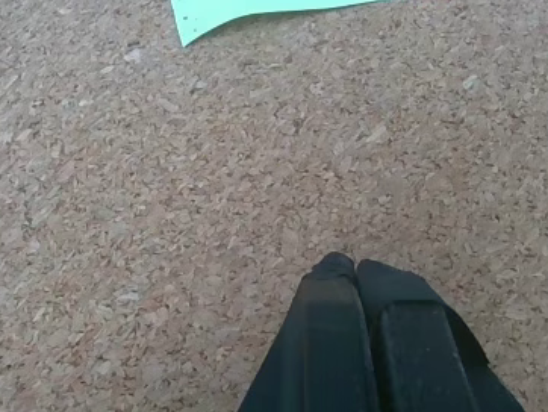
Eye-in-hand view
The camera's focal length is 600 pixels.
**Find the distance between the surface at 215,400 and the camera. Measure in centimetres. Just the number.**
9.8

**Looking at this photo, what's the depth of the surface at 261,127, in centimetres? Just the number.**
12.9

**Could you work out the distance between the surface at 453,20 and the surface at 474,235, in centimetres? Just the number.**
6.0

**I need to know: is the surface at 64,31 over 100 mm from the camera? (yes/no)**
Yes.

